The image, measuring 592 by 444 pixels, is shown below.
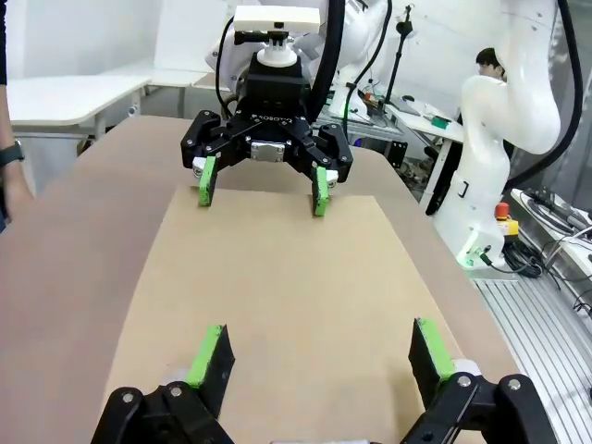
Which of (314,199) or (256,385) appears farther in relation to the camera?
(314,199)

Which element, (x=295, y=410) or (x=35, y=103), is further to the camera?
(x=35, y=103)

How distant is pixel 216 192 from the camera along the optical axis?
0.28 m

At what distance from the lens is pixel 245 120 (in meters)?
0.30

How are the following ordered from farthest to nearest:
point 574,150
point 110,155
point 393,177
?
point 574,150, point 393,177, point 110,155

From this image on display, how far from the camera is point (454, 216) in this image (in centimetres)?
64.5

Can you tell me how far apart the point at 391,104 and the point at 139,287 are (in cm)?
211.3

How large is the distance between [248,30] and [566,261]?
90.8cm

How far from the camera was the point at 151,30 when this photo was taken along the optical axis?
243.8 cm

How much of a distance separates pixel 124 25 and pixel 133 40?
22.1 centimetres

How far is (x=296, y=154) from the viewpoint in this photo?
1.000ft

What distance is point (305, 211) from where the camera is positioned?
0.28m

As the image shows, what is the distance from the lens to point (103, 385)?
0.20m

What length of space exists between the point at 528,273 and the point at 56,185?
3.269 feet

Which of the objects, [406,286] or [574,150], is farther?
[574,150]

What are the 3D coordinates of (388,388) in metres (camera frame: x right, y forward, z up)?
(0.042, 0.135, -0.073)

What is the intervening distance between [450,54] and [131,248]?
11.654ft

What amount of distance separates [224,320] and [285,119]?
22.0 cm

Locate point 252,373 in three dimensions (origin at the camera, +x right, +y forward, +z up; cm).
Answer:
(-1.9, 13.6, -6.4)

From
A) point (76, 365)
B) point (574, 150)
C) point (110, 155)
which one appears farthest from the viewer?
point (574, 150)

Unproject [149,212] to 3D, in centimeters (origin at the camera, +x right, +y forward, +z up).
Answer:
(-17.9, 38.2, 1.8)

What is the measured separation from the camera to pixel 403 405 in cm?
12.8

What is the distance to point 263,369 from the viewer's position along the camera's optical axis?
138 mm
